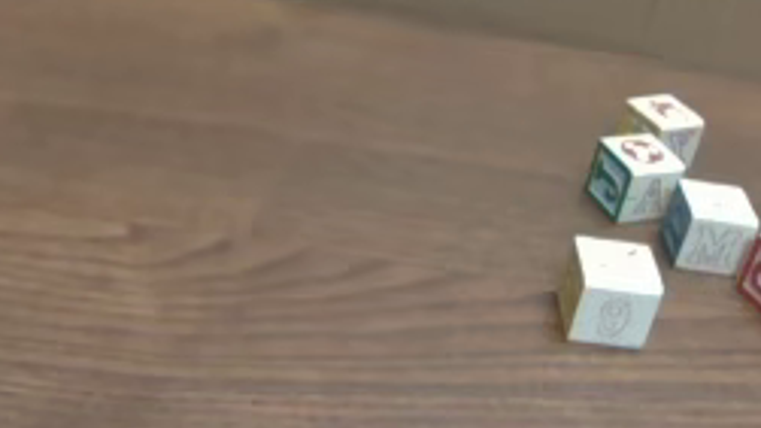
Estimate the camera's range to the line-drawing cube at column 710, row 217.
[1] 20.1 centimetres
[2] 9.6 centimetres
[3] 41.7 centimetres
[4] 4.6 centimetres
-> 3
For the line-drawing cube at column 710, row 217, is its width over 1.5 centimetres?
[1] Yes
[2] No
-> 1
